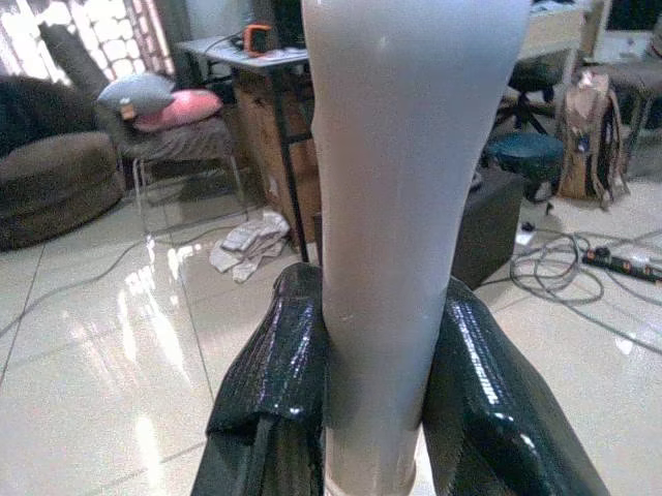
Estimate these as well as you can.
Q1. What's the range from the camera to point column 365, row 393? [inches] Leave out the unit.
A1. 2.9

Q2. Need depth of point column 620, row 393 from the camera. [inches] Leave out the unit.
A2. 35.6

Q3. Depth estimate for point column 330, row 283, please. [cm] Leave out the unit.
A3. 6.8

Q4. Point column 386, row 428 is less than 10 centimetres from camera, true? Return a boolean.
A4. true

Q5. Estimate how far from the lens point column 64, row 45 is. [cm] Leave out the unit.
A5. 136.7

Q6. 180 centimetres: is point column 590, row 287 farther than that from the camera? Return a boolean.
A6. false

